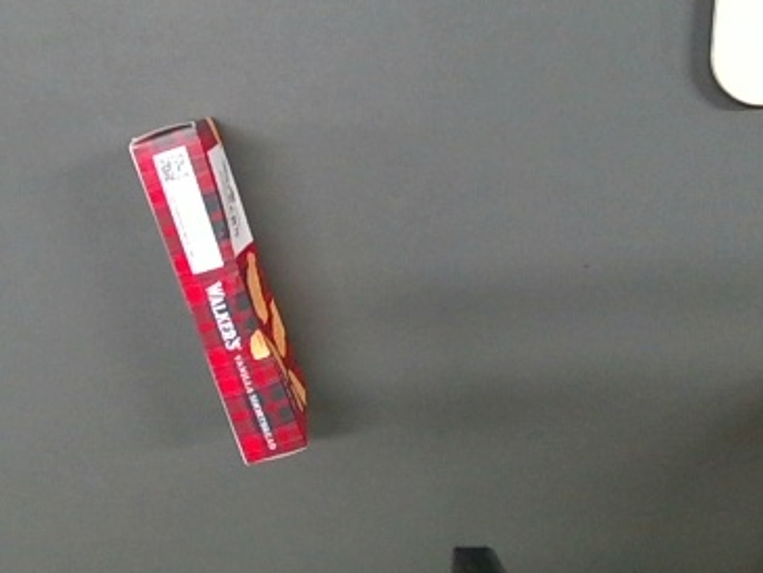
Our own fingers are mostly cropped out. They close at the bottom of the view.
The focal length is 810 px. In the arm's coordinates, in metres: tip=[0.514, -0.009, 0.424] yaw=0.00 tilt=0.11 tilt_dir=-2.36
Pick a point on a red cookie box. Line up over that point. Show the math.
Red cookie box: at (224, 298)
Going straight down, the gripper lands at: (295, 223)
Error right in the picture ≈ -0.038 m
Error up in the picture ≈ -0.028 m
Picture right, in the arm's axes = (cos(yaw), sin(yaw)) = (cos(0.00), sin(0.00)) = (1.000, 0.000)
Picture up, in the arm's axes = (-sin(yaw), cos(yaw)) = (0.000, 1.000)
Move = error right × picture right + error up × picture up = -0.038 × (1.000, 0.000) + (-0.028) × (0.000, 1.000) = (-0.038, -0.028) m
Goal = tip + move = (0.514, -0.009) + (-0.038, -0.028) = (0.476, -0.037) m
Length of the move = √((-0.038)² + (-0.028)²) = 0.047 m
Already lined up (within 0.02 m)? 0.047 ≥ 0.02, so no
